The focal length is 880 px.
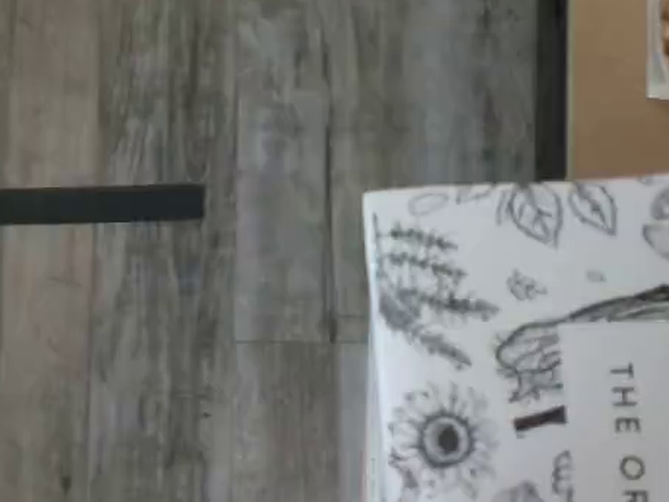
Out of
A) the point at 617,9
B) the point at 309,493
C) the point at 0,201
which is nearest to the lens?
the point at 617,9

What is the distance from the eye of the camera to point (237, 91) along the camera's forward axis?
457 mm

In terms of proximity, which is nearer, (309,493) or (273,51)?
(309,493)

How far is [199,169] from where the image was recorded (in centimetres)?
45.3

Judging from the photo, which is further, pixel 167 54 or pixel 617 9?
pixel 167 54

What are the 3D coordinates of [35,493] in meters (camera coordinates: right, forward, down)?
(-0.147, 0.437, 0.120)

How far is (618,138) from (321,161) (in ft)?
0.489

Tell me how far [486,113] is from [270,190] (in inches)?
4.61

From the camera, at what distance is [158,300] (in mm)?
446

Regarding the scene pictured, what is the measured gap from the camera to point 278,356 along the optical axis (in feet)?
1.438

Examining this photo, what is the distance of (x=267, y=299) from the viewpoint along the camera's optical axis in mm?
442

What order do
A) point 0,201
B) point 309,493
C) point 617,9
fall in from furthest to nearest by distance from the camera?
point 0,201 → point 309,493 → point 617,9

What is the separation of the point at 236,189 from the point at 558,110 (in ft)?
0.536

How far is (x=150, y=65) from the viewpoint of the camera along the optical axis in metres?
0.462

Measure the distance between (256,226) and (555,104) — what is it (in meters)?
0.159

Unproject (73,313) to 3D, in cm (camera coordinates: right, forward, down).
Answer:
(-13.1, 44.8, 3.2)

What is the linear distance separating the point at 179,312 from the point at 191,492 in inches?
3.49

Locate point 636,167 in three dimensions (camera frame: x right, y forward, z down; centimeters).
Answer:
(12.6, 36.9, -3.5)

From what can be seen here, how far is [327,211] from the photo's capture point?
447 mm

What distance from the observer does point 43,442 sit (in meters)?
0.440

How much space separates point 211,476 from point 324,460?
56 mm

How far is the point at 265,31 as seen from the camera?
18.14 inches

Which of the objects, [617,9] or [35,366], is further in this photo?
[35,366]
